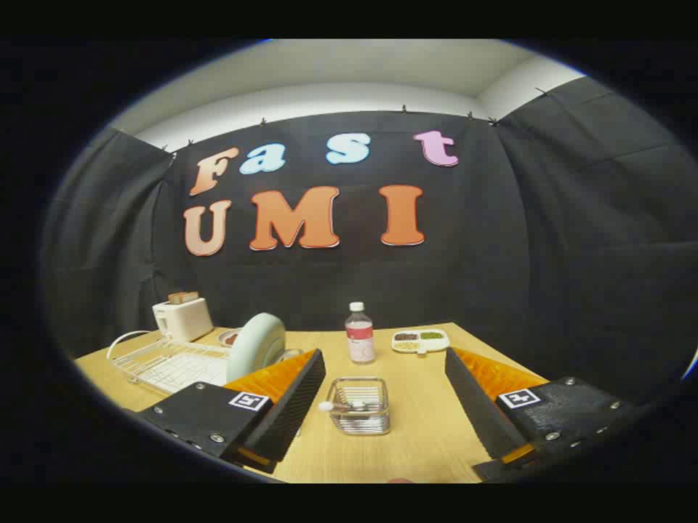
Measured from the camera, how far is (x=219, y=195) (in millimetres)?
892

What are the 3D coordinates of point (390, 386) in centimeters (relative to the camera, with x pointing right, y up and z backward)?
(7.2, -26.9, -38.3)

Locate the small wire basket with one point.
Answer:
(358,406)

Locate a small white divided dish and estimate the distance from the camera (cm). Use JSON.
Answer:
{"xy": [421, 341], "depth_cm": 59.2}

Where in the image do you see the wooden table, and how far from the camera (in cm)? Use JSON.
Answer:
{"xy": [415, 435], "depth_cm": 22.5}

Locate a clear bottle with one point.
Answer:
(359, 333)

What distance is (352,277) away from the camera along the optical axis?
83.3 centimetres

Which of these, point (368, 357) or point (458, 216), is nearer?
point (368, 357)

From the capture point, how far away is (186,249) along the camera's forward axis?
89.5 centimetres

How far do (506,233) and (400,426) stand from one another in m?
0.837

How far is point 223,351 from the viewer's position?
0.466 meters

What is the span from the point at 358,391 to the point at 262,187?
0.879m

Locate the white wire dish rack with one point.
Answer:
[163, 361]

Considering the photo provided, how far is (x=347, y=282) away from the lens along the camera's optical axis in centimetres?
83.4

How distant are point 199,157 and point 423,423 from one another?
1403mm

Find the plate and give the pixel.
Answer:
(257, 346)

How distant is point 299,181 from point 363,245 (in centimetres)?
38.0

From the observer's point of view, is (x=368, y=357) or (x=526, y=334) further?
(x=526, y=334)

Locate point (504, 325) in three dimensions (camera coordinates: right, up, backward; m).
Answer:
(0.605, -0.284, -0.756)

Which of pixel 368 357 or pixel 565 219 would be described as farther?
pixel 565 219

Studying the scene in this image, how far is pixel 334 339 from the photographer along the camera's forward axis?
0.710 meters

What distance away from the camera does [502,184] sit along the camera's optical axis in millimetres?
773

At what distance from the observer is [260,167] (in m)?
0.881
